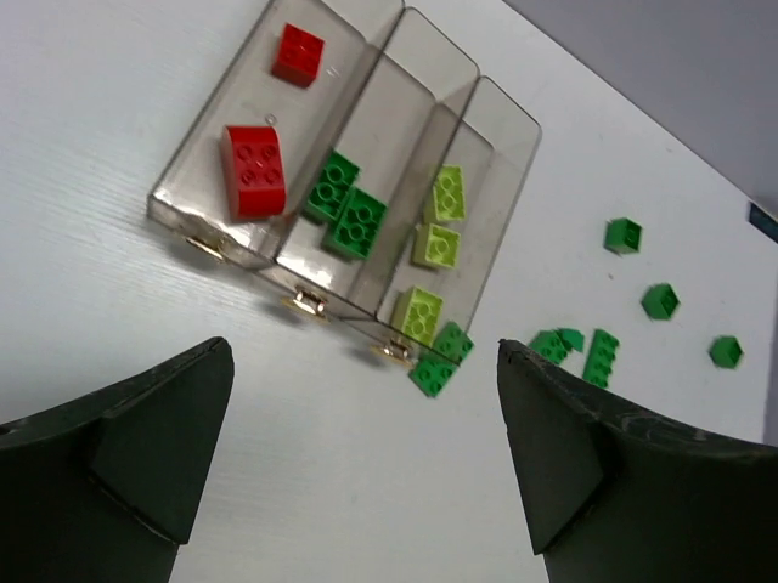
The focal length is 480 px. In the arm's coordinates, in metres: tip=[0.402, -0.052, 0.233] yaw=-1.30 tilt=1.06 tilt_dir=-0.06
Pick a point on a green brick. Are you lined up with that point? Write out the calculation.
Green brick: at (417, 309)
Going straight down, the gripper lands at: (219, 342)
Offset right in the image ~ 0.151 m
Offset up in the image ~ 0.028 m
Image right, in the arm's axes = (cos(yaw), sin(yaw)) = (cos(-1.30), sin(-1.30)) = (0.267, -0.964)
Image up, in the arm's axes = (-sin(yaw), cos(yaw)) = (0.964, 0.267)
Move = offset right * image right + offset up * image up = 0.151 * (0.267, -0.964) + 0.028 * (0.964, 0.267) = (0.067, -0.138) m
Goal = tip + move = (0.402, -0.052) + (0.067, -0.138) = (0.469, -0.190) m
Length of the move = sqrt(0.067**2 + (-0.138)**2) = 0.153 m
Lined up (within 0.02 m)? 0.153 >= 0.02, so no
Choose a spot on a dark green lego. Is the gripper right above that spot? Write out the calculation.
Dark green lego: at (322, 207)
Going straight down, the gripper lands at: (219, 342)
Offset right in the image ~ 0.069 m
Offset up in the image ~ 0.103 m
Image right, in the arm's axes = (cos(yaw), sin(yaw)) = (cos(-1.30), sin(-1.30)) = (0.267, -0.964)
Image up, in the arm's axes = (-sin(yaw), cos(yaw)) = (0.964, 0.267)
Move = offset right * image right + offset up * image up = 0.069 * (0.267, -0.964) + 0.103 * (0.964, 0.267) = (0.118, -0.039) m
Goal = tip + move = (0.402, -0.052) + (0.118, -0.039) = (0.520, -0.091) m
Length of the move = sqrt(0.118**2 + (-0.039)**2) = 0.124 m
Lined up (within 0.02 m)? 0.124 >= 0.02, so no
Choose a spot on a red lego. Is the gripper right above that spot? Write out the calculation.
Red lego: at (298, 61)
Going straight down, the gripper lands at: (219, 342)
Offset right in the image ~ 0.043 m
Offset up in the image ~ 0.206 m
Image right, in the arm's axes = (cos(yaw), sin(yaw)) = (cos(-1.30), sin(-1.30)) = (0.267, -0.964)
Image up, in the arm's axes = (-sin(yaw), cos(yaw)) = (0.964, 0.267)
Move = offset right * image right + offset up * image up = 0.043 * (0.267, -0.964) + 0.206 * (0.964, 0.267) = (0.210, 0.014) m
Goal = tip + move = (0.402, -0.052) + (0.210, 0.014) = (0.612, -0.038) m
Length of the move = sqrt(0.210**2 + 0.014**2) = 0.210 m
Lined up (within 0.02 m)? 0.210 >= 0.02, so no
